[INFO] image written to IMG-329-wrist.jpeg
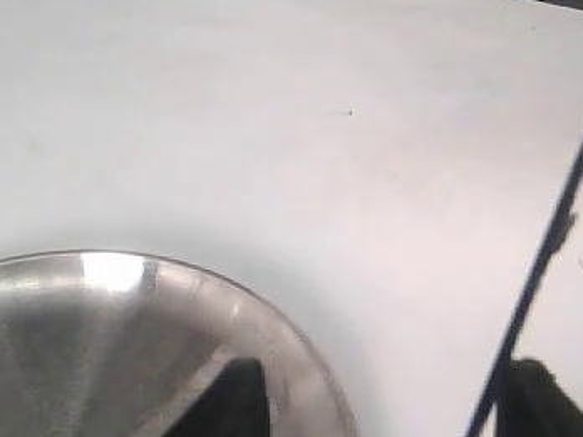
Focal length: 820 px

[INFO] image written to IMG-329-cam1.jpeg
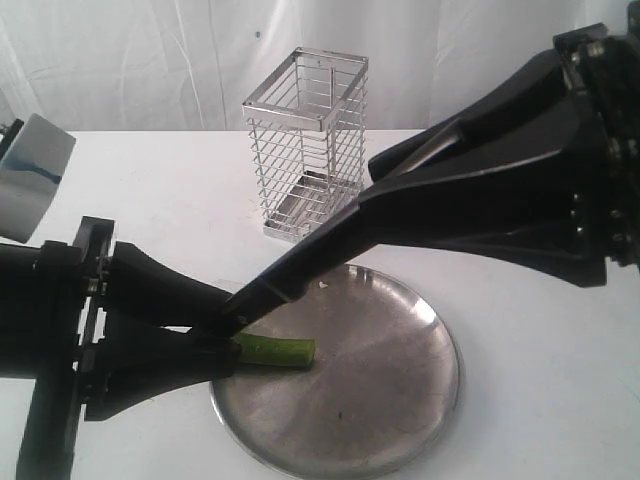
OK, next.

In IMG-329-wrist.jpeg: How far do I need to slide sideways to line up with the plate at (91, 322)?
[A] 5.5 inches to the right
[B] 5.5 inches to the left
[B]
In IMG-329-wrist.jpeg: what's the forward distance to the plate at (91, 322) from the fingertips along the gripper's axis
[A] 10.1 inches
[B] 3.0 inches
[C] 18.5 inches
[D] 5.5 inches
[A]
